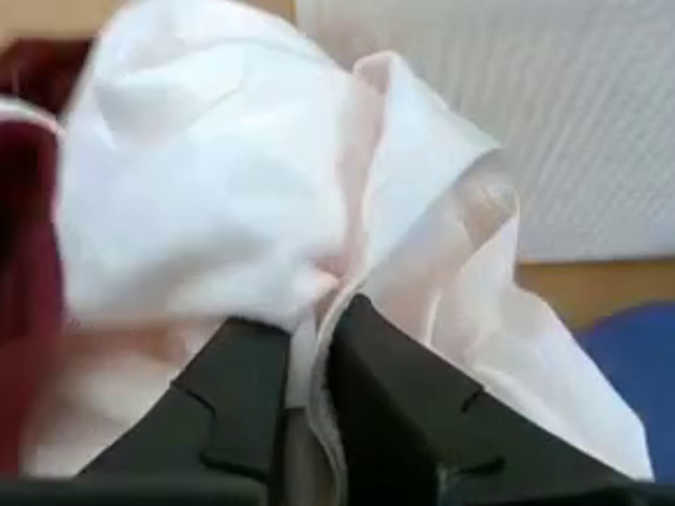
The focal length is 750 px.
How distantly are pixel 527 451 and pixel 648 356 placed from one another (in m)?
0.178

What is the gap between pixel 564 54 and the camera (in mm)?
149

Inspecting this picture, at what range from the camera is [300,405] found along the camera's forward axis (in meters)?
0.094

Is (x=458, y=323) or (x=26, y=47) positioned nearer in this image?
(x=458, y=323)

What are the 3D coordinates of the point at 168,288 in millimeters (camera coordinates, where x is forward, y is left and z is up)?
(106, 24, -5)

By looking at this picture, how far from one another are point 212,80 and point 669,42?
0.286 feet

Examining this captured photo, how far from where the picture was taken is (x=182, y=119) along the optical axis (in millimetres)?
114

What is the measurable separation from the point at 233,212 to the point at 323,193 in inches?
0.51

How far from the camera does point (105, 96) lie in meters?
0.117

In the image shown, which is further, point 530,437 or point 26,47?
point 26,47

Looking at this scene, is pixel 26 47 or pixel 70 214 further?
pixel 26 47

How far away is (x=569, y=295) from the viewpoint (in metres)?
0.244

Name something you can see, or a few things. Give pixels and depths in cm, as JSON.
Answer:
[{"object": "white garment", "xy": [251, 158], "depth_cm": 10.8}]

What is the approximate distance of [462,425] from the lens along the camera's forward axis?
0.070m

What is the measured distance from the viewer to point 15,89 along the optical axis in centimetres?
24.6

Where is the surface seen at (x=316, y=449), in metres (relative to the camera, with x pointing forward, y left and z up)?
(0.094, 0.003, -0.024)

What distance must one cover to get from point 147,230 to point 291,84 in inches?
1.28

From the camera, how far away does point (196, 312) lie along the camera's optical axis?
0.337 ft
